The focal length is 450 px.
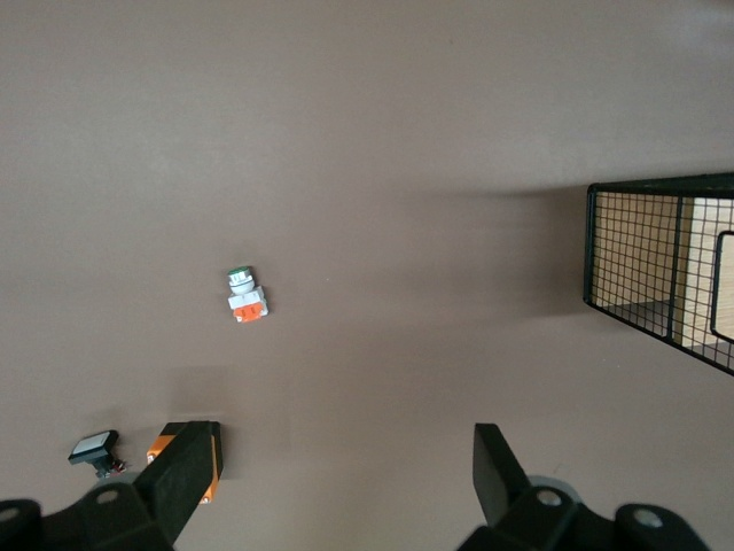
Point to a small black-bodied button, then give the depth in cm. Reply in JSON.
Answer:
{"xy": [95, 451], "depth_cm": 56.0}

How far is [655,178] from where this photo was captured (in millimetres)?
564

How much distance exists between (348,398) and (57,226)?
0.413 metres

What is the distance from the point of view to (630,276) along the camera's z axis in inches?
19.94

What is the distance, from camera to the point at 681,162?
22.12 inches

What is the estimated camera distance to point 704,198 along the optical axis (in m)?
0.389

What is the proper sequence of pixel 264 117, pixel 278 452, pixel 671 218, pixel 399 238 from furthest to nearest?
pixel 278 452 > pixel 399 238 > pixel 264 117 > pixel 671 218

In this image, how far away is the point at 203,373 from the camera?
0.576 m

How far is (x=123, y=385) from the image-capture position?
571 millimetres

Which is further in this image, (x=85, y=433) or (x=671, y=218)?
(x=85, y=433)

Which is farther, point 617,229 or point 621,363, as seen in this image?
point 621,363

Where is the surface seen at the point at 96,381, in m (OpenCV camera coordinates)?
(-0.352, 0.130, 0.567)

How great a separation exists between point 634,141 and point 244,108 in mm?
477

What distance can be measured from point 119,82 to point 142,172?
0.325ft

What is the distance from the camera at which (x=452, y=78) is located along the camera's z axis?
517 mm

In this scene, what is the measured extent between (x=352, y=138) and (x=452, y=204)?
0.146 meters

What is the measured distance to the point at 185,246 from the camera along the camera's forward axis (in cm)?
53.7

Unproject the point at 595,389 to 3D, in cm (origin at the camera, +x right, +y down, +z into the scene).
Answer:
(32.1, 15.6, 62.9)
